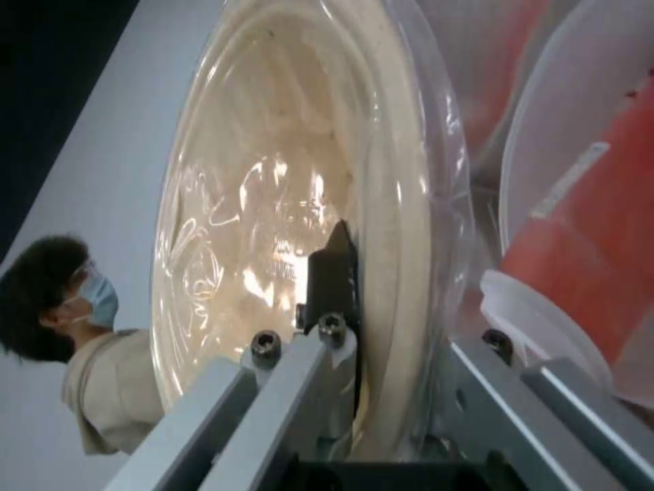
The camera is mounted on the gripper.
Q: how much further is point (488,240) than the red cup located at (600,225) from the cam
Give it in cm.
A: approximately 13.5 cm
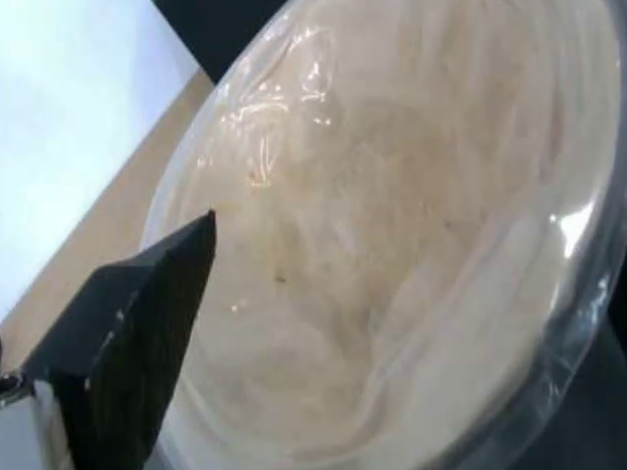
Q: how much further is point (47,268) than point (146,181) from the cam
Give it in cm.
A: approximately 9.3 cm
